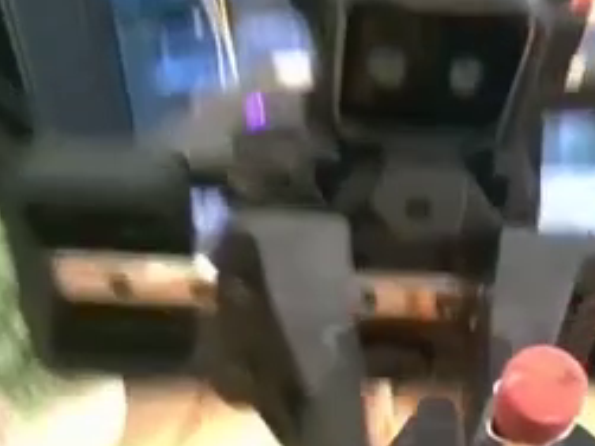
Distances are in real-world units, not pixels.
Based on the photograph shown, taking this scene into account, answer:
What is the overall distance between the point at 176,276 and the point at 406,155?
6.3 cm

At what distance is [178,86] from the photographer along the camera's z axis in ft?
11.640

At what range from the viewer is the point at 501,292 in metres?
0.156

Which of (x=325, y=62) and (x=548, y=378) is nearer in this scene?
(x=548, y=378)

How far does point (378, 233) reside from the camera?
0.179 metres

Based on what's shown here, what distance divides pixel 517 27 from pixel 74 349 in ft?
0.426

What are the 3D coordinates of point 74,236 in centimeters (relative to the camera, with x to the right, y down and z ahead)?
(-4.9, 0.3, 18.4)

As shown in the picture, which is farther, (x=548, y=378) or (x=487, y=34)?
(x=487, y=34)

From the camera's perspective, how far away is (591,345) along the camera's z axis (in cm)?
17.0

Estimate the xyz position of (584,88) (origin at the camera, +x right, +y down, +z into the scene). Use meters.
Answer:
(0.269, -0.126, 0.702)

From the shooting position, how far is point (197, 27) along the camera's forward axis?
135.42 inches

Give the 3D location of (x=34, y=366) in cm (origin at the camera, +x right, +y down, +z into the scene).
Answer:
(-12.6, 7.1, 39.0)

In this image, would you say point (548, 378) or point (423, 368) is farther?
point (423, 368)

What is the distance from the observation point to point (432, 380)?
17.6cm

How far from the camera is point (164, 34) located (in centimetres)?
348.9

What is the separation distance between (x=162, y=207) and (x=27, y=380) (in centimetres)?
24.7

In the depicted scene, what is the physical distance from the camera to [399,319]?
6.87 inches

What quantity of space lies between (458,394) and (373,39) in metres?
0.084

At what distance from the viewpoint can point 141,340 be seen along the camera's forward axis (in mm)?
190

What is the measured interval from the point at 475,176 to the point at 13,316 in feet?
0.912
